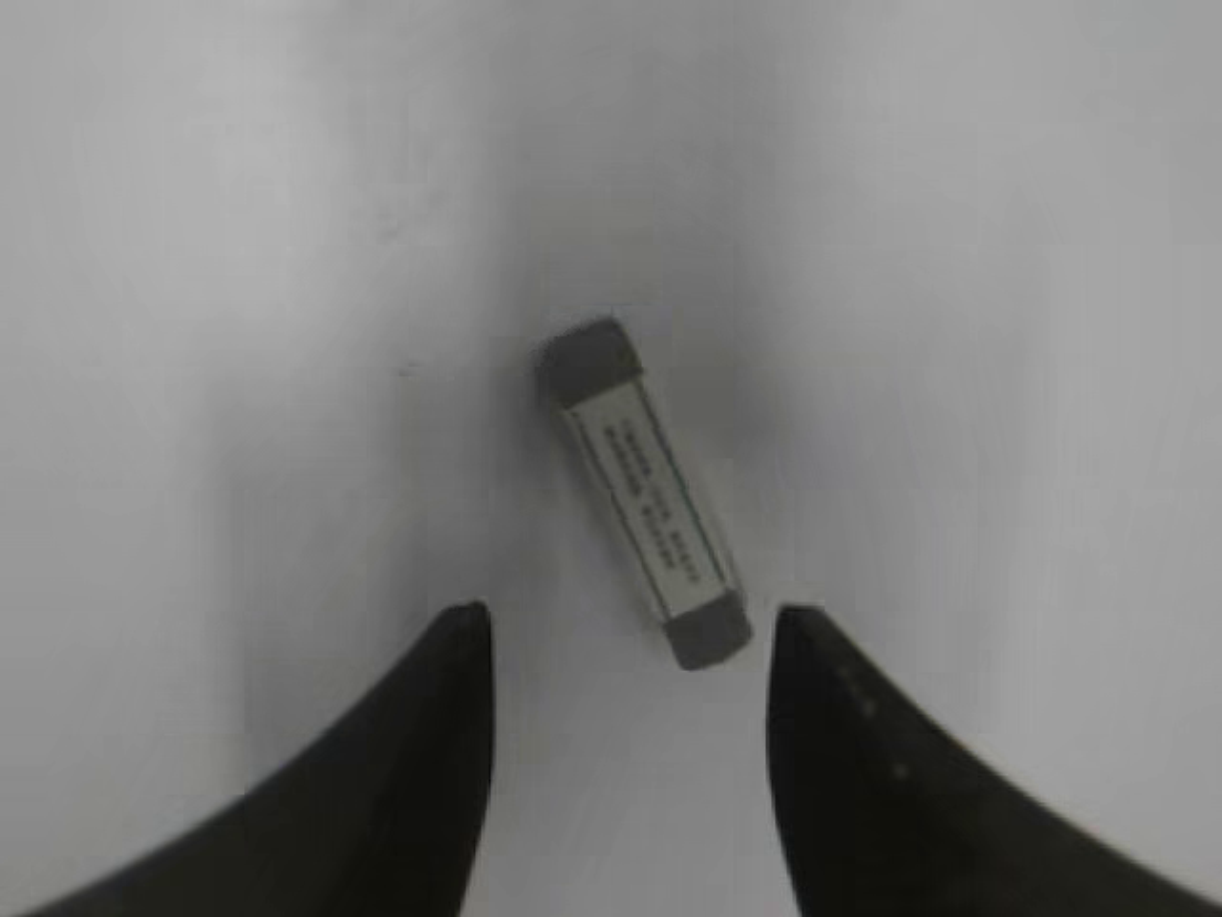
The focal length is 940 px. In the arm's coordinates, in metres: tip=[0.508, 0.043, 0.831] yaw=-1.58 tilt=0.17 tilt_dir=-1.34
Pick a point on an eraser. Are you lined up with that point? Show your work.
Eraser: at (592, 373)
Spot straight below the gripper: (578, 521)
Error right in the image ≈ 0.002 m
Error up in the image ≈ 0.029 m
Image right, in the arm's axes = (cos(yaw), sin(yaw)) = (cos(-1.58), sin(-1.58)) = (-0.009, -1.000)
Image up, in the arm's axes = (-sin(yaw), cos(yaw)) = (1.000, -0.009)
Move = error right · image right + error up · image up = 0.002 · (-0.009, -1.000) + 0.029 · (1.000, -0.009) = (0.029, -0.002) m
Target = tip + move = (0.508, 0.043) + (0.029, -0.002) = (0.537, 0.041) m
Length of the move = √(0.029² + (-0.002)²) = 0.029 m
Lined up (within 0.02 m)? 0.029 ≥ 0.02, so no
